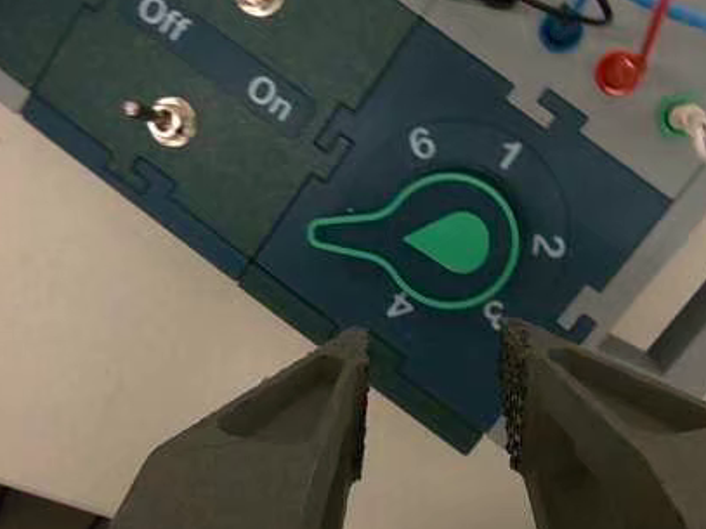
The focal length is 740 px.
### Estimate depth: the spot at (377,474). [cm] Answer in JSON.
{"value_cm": 35.9}

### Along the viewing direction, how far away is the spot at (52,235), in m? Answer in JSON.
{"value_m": 0.374}

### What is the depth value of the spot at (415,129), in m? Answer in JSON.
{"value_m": 0.238}

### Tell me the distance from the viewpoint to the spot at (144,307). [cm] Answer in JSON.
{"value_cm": 36.9}

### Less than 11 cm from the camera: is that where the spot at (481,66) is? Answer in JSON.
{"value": false}

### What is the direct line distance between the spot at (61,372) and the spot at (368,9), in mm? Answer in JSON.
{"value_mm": 252}

